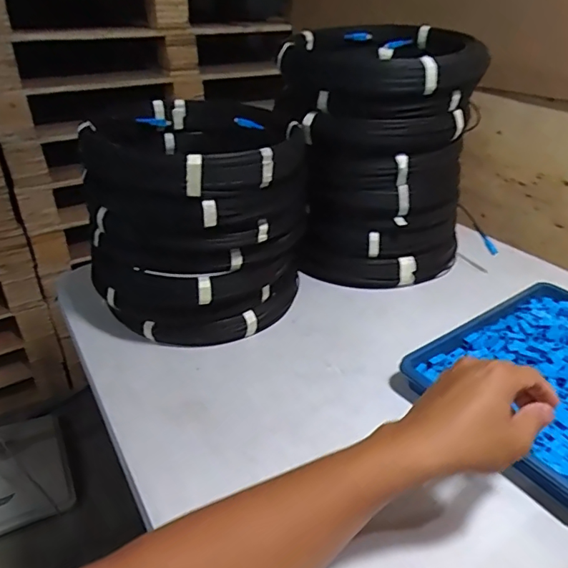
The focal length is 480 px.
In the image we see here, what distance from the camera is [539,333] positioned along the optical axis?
0.625 metres

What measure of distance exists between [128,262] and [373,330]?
0.344 metres

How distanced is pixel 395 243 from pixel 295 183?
0.232m

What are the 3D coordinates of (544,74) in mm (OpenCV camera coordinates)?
(463, -373, 857)

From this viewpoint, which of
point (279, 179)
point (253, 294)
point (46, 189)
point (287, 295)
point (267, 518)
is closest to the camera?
point (267, 518)

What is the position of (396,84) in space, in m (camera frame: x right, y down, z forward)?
(0.144, -0.255, 0.614)

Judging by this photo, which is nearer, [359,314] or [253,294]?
[253,294]

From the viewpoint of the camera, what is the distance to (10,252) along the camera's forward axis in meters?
1.277

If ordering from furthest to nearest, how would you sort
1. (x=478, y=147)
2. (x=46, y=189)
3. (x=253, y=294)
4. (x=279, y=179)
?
1. (x=46, y=189)
2. (x=478, y=147)
3. (x=253, y=294)
4. (x=279, y=179)

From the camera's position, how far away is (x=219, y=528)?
1.072ft

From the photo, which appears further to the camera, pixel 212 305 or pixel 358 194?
pixel 358 194

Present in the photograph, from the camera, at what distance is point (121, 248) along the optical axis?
0.603 metres

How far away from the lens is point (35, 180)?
48.70 inches

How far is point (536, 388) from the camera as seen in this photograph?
0.396m

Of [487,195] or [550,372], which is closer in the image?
[550,372]

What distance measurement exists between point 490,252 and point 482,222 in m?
0.307

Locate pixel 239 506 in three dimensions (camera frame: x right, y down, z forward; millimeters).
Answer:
(-32, 158, 341)

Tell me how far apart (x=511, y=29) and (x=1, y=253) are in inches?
57.99

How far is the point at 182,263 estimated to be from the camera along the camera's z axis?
570 mm

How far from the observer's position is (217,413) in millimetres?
545

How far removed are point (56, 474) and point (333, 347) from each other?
993mm

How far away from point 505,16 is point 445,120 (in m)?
0.841

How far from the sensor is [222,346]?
648mm
